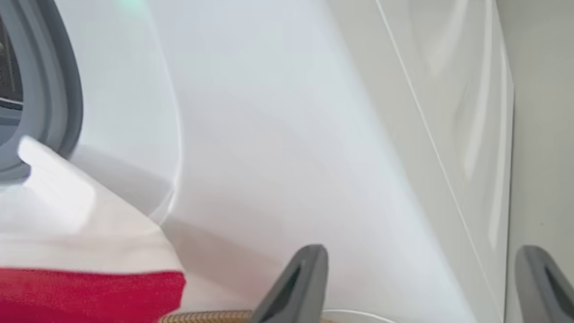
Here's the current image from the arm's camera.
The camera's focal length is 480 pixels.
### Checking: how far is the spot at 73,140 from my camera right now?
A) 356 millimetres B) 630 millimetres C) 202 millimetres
A

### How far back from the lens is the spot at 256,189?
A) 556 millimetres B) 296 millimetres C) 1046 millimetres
B

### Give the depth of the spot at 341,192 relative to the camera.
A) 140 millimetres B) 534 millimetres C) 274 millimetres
C

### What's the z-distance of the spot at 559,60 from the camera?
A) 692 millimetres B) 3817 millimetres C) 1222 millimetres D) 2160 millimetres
A

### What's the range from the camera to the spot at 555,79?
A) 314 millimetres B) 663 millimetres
B

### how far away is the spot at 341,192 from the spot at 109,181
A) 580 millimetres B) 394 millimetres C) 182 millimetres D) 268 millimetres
C

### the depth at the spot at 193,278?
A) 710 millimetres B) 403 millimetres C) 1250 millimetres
B

